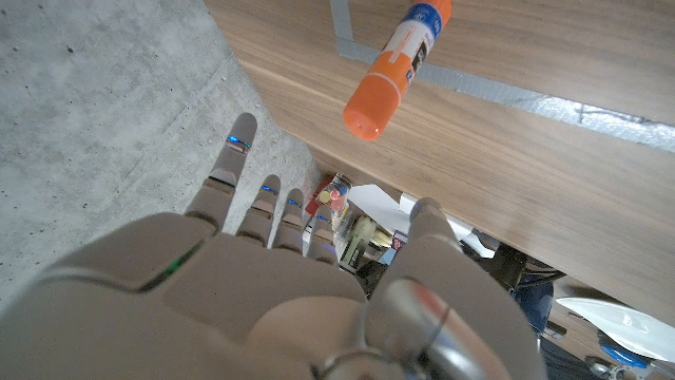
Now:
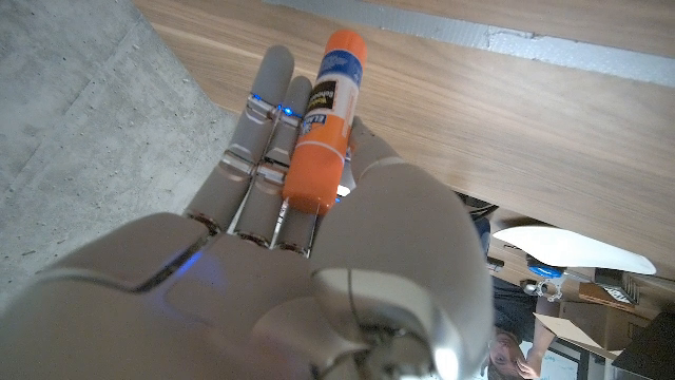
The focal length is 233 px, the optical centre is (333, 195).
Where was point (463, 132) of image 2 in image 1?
[535, 196]
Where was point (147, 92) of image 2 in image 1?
[226, 116]
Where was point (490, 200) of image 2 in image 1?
[558, 266]
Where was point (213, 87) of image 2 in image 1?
[280, 113]
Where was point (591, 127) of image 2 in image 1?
out of view
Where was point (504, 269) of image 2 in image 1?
[566, 338]
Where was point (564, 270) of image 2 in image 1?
[651, 361]
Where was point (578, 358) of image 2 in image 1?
out of view
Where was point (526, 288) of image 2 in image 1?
[594, 367]
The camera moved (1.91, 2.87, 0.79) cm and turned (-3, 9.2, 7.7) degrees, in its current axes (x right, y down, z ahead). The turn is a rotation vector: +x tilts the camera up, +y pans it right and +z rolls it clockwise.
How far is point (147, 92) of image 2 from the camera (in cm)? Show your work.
Match in image 1: (226, 116)
Lens distortion: small, but non-square pixels can throw off triangulation
Depth by eye ≈ 36.9 cm
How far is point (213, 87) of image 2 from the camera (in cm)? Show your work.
Match in image 1: (280, 113)
Lens distortion: small, but non-square pixels can throw off triangulation
Depth by eye ≈ 42.7 cm
